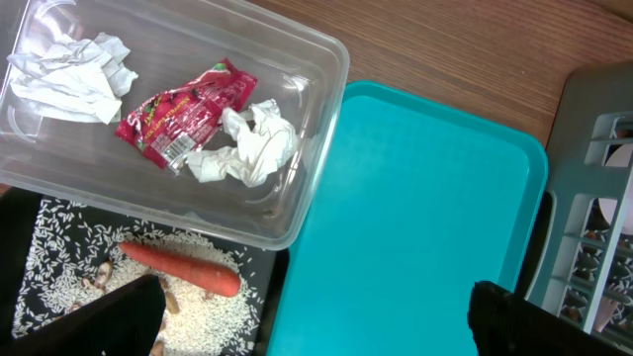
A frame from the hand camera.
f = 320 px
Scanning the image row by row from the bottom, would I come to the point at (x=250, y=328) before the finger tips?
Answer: Yes.
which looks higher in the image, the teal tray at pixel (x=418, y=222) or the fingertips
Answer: The teal tray at pixel (x=418, y=222).
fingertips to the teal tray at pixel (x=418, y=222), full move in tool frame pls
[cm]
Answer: Right: 12.7 cm, down: 15.4 cm and forward: 26.5 cm.
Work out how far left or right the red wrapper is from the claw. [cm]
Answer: Left: 14.6 cm.
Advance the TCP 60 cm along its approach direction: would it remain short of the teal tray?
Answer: No.
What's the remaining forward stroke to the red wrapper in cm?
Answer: 24.2 cm.
